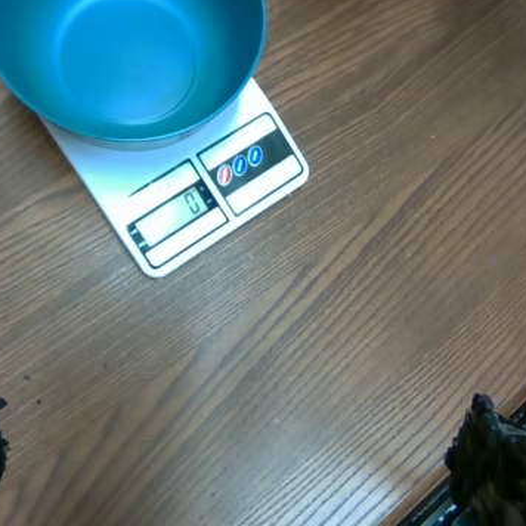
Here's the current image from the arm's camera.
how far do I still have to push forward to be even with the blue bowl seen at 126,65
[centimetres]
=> About 30.1 centimetres.
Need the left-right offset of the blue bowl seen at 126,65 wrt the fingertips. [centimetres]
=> Left 8.1 centimetres.
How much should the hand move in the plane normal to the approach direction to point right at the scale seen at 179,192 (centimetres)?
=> Left 4.3 centimetres; down 3.9 centimetres.
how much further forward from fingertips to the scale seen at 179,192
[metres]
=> About 0.271 metres.
